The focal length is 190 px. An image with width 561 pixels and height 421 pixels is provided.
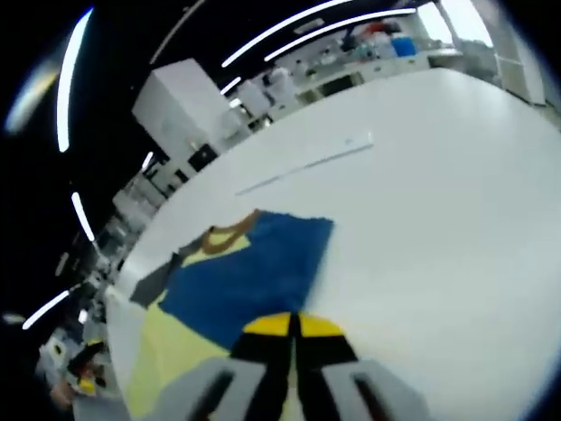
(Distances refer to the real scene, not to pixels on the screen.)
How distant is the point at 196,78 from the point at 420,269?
3609 millimetres

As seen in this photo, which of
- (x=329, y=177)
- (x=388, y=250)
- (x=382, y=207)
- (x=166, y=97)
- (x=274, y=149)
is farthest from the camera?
(x=166, y=97)

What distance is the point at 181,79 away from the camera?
2159 millimetres

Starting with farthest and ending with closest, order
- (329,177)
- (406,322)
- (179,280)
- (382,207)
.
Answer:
(179,280) → (329,177) → (382,207) → (406,322)

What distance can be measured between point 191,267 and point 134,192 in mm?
6318

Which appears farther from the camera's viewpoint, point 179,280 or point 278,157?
point 278,157

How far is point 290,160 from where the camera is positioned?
14.81 inches

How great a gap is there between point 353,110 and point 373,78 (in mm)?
1734

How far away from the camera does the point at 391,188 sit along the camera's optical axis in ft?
0.57

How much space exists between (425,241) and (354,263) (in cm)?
6.2

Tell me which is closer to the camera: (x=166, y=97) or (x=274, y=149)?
(x=274, y=149)

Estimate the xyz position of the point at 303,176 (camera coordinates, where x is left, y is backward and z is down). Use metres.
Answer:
(-0.037, -0.297, -0.054)

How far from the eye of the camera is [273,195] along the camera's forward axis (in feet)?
1.02

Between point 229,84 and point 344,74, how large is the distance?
15.383ft

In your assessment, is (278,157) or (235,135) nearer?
(278,157)

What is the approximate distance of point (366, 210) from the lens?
175mm

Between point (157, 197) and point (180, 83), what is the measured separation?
13.934 ft

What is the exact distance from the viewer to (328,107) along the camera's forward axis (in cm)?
58.4

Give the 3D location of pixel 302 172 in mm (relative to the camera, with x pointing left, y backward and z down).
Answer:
(-36, -312, -65)

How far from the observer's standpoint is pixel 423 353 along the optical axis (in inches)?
2.47

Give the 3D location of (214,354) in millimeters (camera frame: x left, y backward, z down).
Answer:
(68, -140, 141)

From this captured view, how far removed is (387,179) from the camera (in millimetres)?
187

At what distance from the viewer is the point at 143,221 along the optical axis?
15.605 feet
